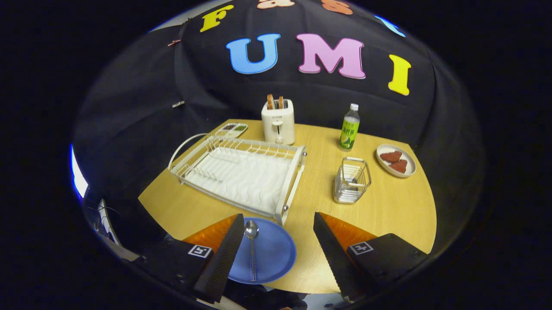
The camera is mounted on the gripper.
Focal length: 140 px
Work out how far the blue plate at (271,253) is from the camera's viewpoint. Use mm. 236mm
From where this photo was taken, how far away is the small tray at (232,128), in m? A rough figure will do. 0.71m
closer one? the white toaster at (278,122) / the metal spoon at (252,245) the metal spoon
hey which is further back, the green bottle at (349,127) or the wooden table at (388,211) the green bottle
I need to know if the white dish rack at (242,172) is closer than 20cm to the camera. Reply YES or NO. NO
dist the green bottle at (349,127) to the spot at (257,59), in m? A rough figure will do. 0.62m
